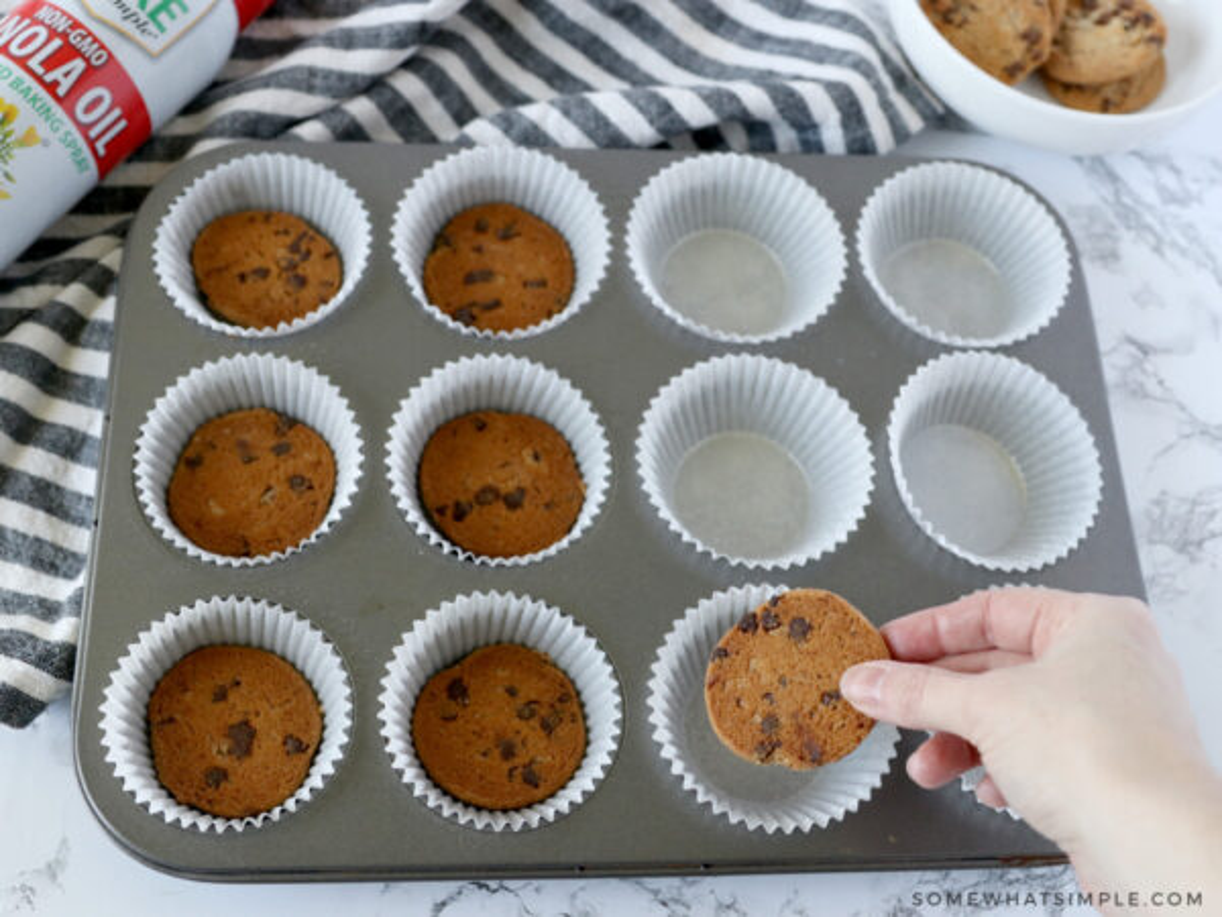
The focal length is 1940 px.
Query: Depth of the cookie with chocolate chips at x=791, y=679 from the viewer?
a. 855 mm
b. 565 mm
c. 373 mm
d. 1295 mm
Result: b. 565 mm
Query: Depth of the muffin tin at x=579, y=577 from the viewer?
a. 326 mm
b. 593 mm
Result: b. 593 mm
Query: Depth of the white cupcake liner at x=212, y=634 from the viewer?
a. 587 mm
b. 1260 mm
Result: a. 587 mm
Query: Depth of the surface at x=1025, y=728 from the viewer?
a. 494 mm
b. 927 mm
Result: a. 494 mm
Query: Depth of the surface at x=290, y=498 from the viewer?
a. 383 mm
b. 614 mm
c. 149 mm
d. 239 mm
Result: b. 614 mm
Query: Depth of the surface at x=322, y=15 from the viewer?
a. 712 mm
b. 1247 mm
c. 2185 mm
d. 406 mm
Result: a. 712 mm
